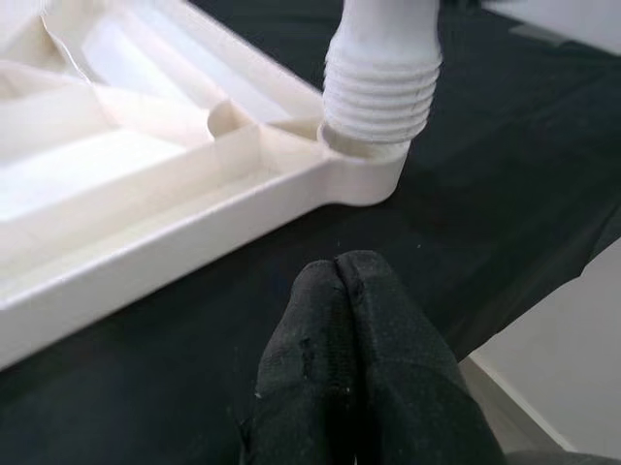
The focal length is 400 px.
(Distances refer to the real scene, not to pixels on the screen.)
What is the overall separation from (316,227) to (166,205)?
0.085m

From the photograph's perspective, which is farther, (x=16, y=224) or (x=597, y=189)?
(x=597, y=189)

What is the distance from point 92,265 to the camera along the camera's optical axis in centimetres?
15.6

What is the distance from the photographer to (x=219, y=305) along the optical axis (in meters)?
0.181

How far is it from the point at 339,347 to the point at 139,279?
5.37 inches

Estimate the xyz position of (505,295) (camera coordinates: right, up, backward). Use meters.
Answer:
(0.099, -0.028, -0.211)

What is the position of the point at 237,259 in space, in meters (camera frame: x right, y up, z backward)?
(-0.039, -0.009, -0.199)

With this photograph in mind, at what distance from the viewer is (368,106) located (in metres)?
0.189

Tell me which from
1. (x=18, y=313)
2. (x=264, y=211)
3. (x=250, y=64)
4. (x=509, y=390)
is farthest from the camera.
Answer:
(x=509, y=390)

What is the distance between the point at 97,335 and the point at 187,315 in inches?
1.45

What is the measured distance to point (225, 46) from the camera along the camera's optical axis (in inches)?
12.70

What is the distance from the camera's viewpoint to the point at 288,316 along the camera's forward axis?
7.5 cm

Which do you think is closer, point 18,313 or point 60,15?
point 18,313

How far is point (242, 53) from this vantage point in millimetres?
307

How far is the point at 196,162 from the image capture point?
0.220 m

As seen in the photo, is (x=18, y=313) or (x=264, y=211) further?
(x=264, y=211)

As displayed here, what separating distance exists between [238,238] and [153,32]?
250 millimetres

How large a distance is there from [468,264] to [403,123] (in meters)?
0.079

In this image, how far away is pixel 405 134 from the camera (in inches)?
7.95

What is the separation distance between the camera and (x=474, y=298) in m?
0.200

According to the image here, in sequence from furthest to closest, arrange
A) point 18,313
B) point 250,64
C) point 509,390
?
point 509,390, point 250,64, point 18,313

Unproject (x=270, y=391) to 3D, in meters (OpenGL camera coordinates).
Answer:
(-0.007, -0.023, -0.061)

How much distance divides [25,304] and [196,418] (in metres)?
0.076
